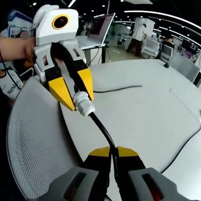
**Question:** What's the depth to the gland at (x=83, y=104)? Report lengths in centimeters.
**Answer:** 10.8

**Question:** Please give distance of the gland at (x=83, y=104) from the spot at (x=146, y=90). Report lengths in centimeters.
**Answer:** 39.7

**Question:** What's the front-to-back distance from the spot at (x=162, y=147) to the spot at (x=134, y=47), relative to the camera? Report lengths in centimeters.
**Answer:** 274.5

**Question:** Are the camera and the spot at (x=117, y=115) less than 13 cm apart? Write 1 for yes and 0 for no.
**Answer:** 0

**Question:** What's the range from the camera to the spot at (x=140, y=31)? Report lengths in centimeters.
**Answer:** 228.1

